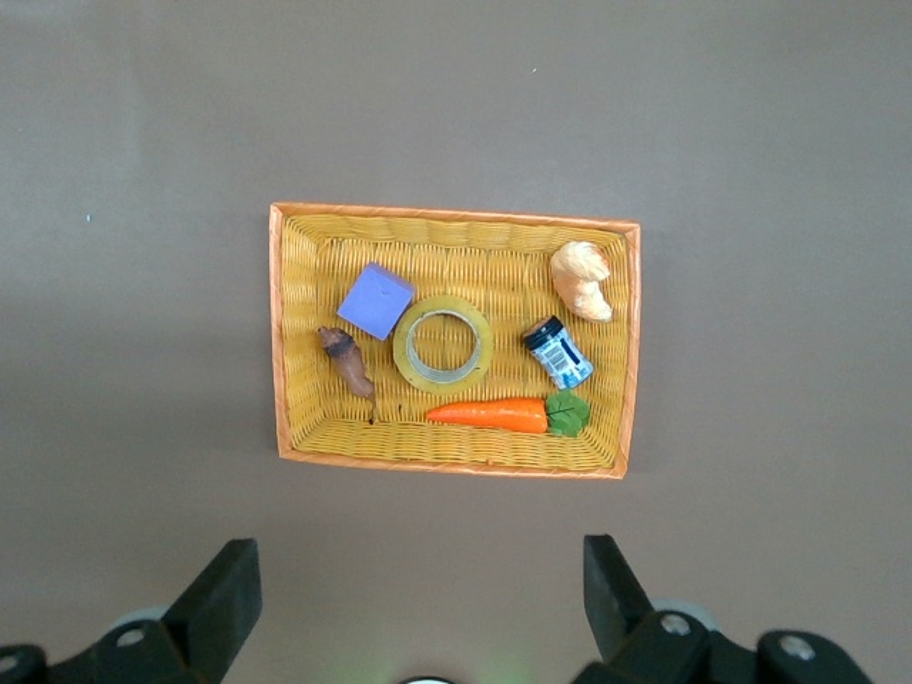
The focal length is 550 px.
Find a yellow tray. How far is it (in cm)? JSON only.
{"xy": [285, 344], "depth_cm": 60.0}
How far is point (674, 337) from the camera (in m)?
0.66
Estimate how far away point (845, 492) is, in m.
0.68
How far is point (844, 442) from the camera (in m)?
0.67
